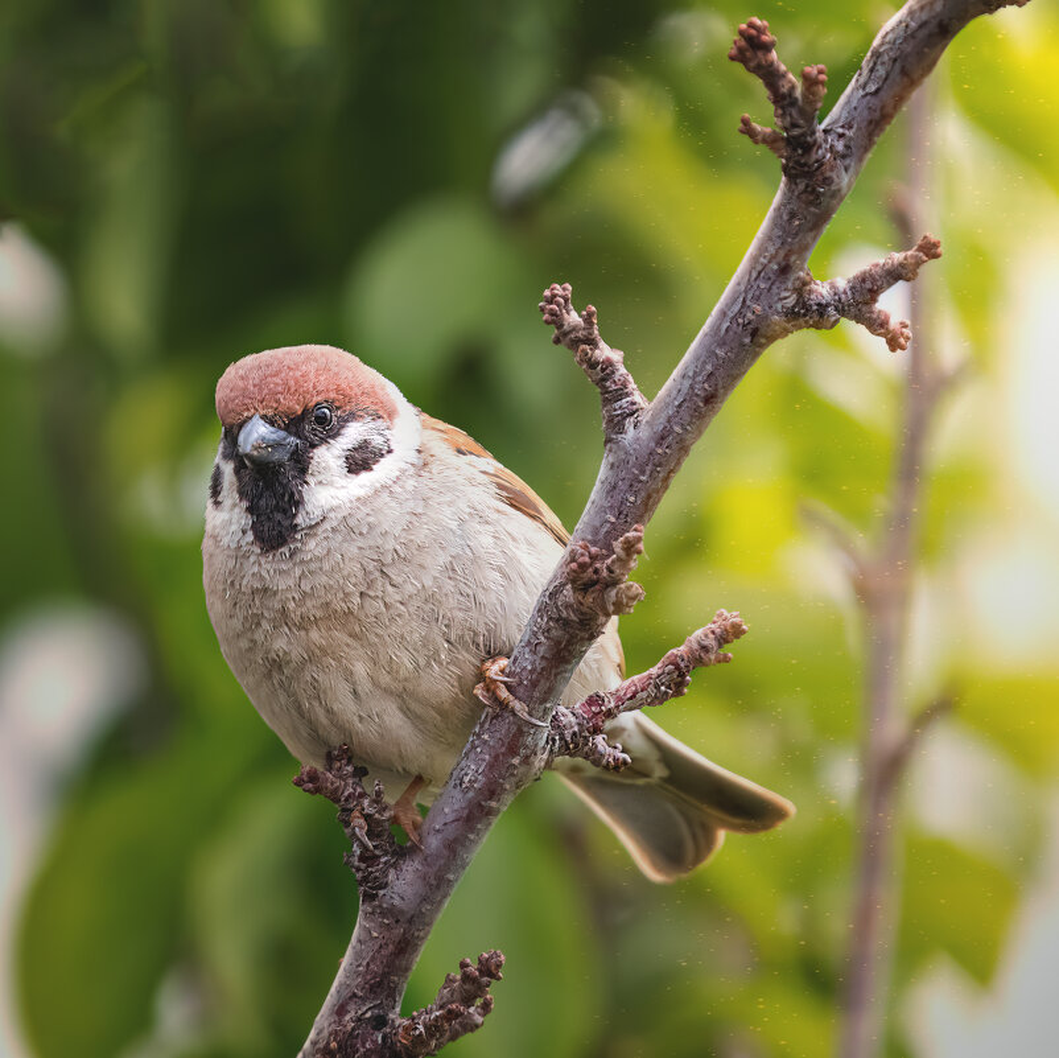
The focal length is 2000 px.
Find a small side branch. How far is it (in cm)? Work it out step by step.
Position in the image: (639, 695)
Edges: (552, 756), (742, 621)
Span in the image = √((742 - 552)² + (756 - 621)²) = 233 px
Actual span ≈ 3.5 cm
Distance from the camera = focal length × actual span / span in the image = 2000 × 3.5 / 233 = 30.0 cm
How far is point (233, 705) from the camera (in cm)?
50.5
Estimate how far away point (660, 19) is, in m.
0.426
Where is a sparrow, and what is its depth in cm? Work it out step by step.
Position in the image: (412, 599)
Edges: (218, 416), (697, 864)
Span in the image = √((697 - 218)² + (864 - 416)²) = 656 px
Actual span ≈ 11.3 cm
Distance from the camera = focal length × actual span / span in the image = 2000 × 11.3 / 656 = 34.5 cm
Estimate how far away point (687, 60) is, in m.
0.411
